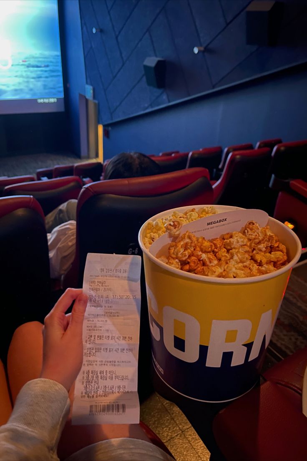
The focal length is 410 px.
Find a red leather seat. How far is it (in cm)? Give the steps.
Pixel: (124, 223)
Edge pixels: (141, 398), (143, 177)
Apparent span = sqrt((143 - 141)**2 + (398 - 177)**2) = 221 px
Actual span ~ 62.0 cm
Distance = focal length * actual span / apparent span = 410 * 62.0 / 221 = 115.0 cm
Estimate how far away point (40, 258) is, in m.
1.173
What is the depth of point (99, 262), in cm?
78.9
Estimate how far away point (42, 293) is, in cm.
120.3
